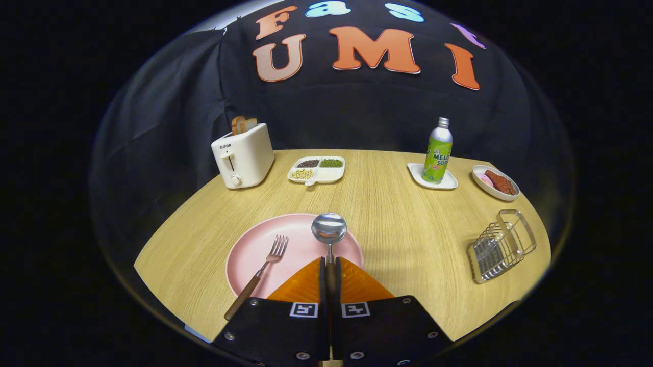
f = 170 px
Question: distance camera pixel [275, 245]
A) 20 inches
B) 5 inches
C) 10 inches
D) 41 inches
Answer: C

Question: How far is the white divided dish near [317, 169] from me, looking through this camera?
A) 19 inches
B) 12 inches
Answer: A

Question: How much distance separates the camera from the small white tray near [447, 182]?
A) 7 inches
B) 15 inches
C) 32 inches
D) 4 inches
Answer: B

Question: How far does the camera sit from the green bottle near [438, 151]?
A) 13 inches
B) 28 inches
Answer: A

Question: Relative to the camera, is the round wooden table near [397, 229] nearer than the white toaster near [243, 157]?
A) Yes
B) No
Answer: A

